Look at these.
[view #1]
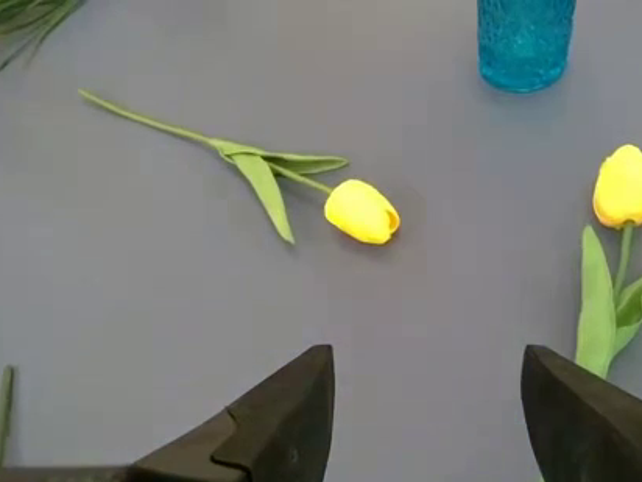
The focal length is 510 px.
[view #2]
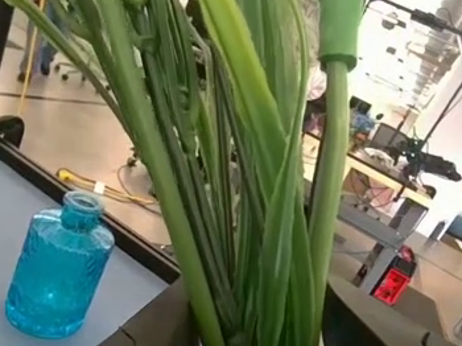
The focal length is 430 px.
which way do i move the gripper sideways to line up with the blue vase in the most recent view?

Left

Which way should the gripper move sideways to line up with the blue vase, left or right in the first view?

Right

